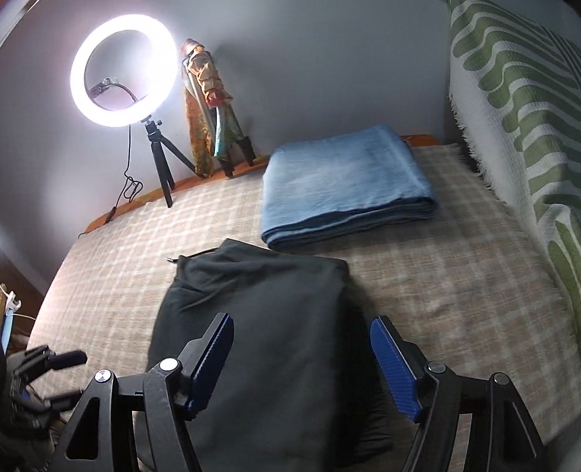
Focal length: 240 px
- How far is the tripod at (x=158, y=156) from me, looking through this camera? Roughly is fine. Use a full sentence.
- Looking through the camera, the tripod at (x=158, y=156) is about 0.50 metres away.
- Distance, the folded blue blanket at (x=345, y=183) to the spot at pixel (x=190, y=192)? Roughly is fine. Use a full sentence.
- The vector from the folded blue blanket at (x=345, y=183) to the spot at pixel (x=190, y=192) has a length of 0.37 metres.
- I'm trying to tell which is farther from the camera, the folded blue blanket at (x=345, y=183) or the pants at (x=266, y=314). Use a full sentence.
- Depth comparison of the folded blue blanket at (x=345, y=183) and the pants at (x=266, y=314): the farther is the folded blue blanket.
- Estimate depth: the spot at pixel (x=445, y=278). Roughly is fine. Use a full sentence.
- From the lens, the spot at pixel (x=445, y=278) is about 0.24 metres away.
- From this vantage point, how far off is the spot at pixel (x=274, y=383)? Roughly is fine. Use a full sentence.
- Measured from the camera, the spot at pixel (x=274, y=383) is 0.19 metres away.
